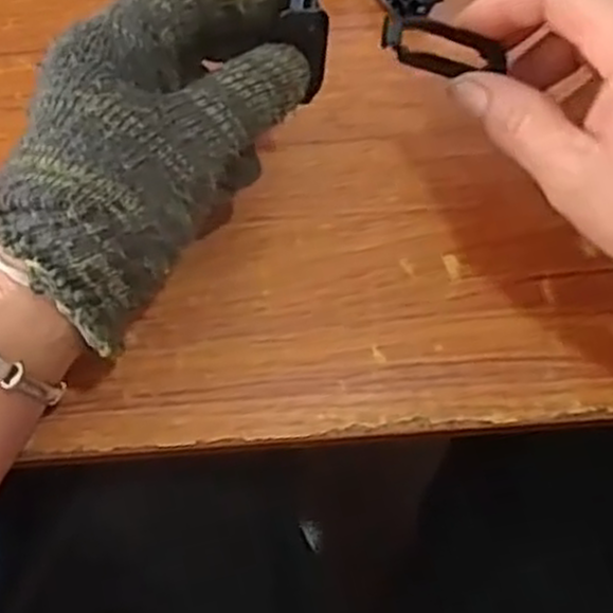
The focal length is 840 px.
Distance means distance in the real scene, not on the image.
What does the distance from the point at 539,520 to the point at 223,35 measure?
0.411 m

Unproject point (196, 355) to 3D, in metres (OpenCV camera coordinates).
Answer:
(-0.045, 0.019, 0.340)

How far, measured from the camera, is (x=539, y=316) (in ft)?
1.190

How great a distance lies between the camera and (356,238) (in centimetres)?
36.3

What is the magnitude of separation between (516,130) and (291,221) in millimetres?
97

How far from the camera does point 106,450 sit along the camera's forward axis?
12.76 inches

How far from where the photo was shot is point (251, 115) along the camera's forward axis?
288 millimetres

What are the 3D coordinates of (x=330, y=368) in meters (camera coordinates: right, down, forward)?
(0.008, 0.024, 0.346)

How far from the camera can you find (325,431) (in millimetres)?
339

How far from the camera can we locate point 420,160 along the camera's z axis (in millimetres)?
374

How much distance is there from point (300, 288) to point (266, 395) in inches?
1.82

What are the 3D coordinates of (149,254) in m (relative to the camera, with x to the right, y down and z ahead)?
(-0.051, -0.017, 0.271)

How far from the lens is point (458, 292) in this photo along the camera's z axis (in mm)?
361

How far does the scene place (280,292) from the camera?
1.153 ft

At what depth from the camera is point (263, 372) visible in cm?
34.2

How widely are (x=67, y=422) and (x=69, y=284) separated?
8.5 centimetres
